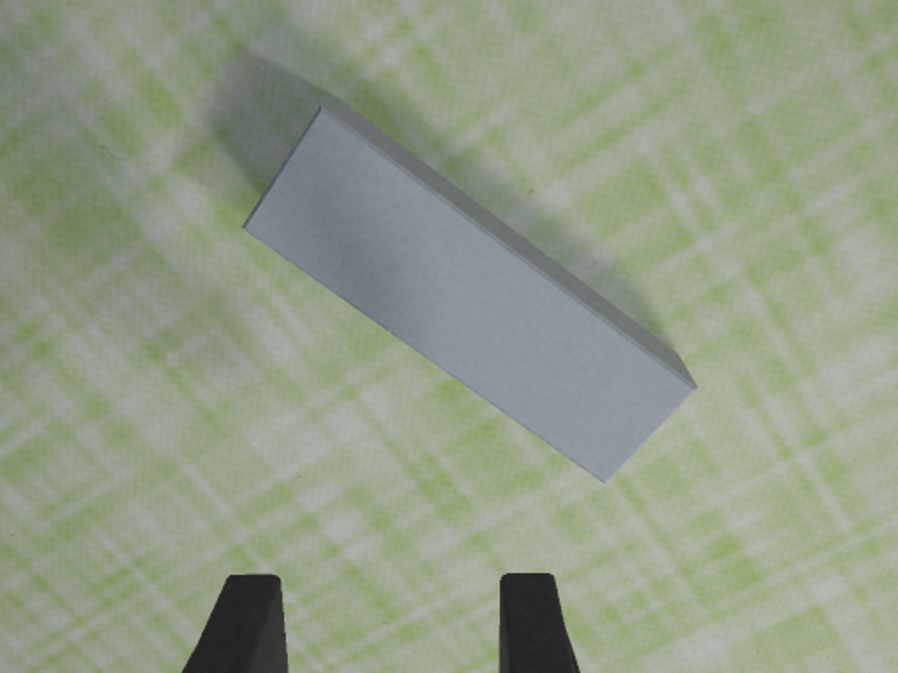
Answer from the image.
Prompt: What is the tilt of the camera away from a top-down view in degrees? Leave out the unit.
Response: 21

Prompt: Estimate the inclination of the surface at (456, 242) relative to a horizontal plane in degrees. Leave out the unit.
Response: 0

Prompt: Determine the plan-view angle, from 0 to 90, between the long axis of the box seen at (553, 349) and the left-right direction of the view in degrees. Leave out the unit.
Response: 36

